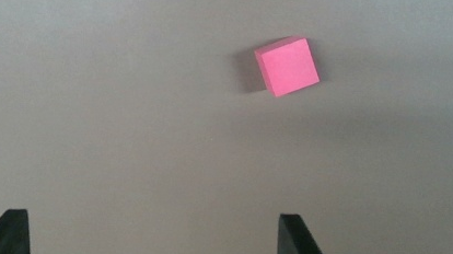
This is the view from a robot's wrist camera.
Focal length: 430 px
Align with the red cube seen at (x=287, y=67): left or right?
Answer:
right
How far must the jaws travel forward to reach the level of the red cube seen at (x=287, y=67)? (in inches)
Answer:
14.7 inches
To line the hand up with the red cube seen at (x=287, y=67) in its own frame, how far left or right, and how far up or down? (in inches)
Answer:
5.7 inches right, 1.6 inches up
